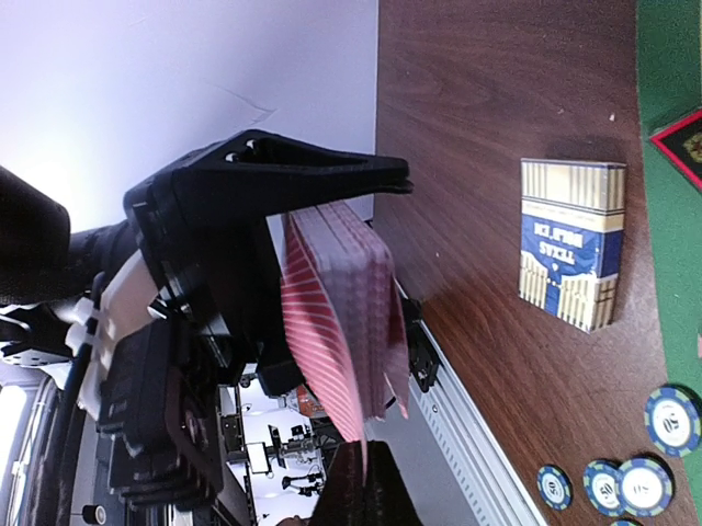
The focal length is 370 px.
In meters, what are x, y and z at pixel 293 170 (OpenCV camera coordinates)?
(-0.021, -0.030, 0.120)

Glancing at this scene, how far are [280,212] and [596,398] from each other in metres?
0.214

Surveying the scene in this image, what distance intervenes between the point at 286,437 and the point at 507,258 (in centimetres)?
379.8

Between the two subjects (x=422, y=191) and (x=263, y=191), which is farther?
(x=422, y=191)

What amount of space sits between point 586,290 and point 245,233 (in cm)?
17.3

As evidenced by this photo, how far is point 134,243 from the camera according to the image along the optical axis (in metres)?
0.145

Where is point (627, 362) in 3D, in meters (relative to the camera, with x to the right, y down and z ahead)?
(0.151, 0.057, 0.164)

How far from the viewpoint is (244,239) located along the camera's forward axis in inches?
6.05

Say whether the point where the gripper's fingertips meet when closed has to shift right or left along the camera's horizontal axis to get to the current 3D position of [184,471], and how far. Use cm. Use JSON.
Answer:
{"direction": "left", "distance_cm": 4.0}

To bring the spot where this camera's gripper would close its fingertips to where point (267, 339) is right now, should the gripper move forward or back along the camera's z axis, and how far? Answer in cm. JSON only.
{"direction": "forward", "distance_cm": 7.5}

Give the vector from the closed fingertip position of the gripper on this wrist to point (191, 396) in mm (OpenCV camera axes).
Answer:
(-49, -16, 2)

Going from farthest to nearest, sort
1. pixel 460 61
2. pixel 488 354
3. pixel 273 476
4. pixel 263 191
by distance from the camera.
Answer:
pixel 273 476 → pixel 488 354 → pixel 460 61 → pixel 263 191

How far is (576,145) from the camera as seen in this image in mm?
182

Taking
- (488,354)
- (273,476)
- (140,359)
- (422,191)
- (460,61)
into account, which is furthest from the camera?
(273,476)

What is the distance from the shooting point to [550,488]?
0.226 meters

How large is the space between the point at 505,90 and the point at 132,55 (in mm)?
474

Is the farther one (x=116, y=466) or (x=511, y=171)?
(x=511, y=171)

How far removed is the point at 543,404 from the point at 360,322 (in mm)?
223

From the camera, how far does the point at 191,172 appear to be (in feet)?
0.364

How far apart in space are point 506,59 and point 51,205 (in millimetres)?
287

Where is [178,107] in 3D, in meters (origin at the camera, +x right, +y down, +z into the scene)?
(-0.256, -0.219, 0.461)

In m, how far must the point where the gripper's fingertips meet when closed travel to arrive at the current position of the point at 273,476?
4.003

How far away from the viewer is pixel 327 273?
0.295 ft

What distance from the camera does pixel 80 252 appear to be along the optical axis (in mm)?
148

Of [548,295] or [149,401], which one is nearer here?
[149,401]

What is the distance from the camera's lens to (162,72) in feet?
1.393

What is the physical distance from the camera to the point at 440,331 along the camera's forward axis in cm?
40.4
